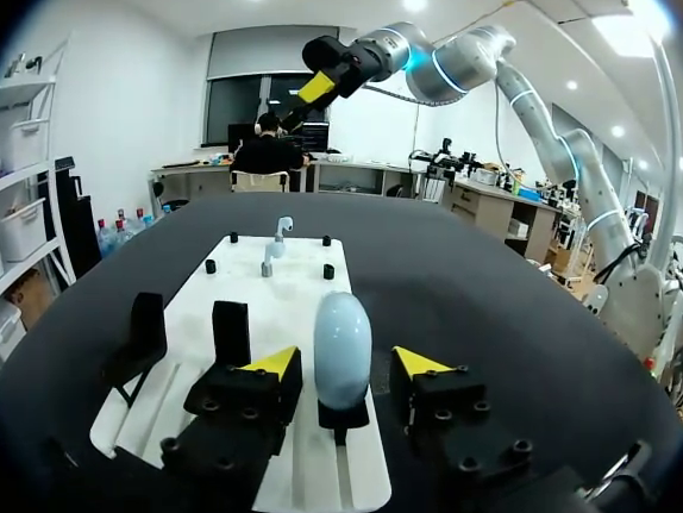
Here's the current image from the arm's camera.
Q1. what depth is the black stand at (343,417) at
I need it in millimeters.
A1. 87mm.

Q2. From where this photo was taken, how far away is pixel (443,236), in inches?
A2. 16in.

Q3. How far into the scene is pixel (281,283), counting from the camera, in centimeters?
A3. 23cm.

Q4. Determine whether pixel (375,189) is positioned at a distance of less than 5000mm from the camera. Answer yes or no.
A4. Yes.

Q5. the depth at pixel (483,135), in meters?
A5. 2.52m.

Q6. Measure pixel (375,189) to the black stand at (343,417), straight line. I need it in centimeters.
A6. 278cm.

